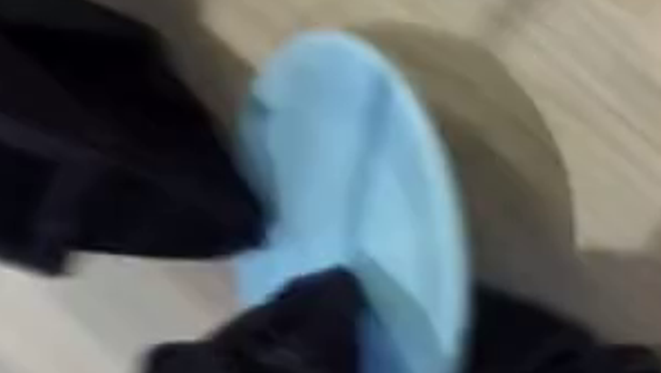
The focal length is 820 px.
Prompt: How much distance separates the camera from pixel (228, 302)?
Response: 26.9 cm.

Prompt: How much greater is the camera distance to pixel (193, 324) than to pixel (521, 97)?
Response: 7.7 cm.

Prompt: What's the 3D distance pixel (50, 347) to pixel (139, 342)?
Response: 4.7 cm.

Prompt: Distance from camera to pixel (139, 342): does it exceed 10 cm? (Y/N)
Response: Y.

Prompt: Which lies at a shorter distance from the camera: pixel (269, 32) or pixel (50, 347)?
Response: Pixel (269, 32).

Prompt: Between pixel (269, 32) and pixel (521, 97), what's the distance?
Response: 7.6 cm.

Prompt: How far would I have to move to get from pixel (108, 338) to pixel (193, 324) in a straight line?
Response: 4.2 cm.

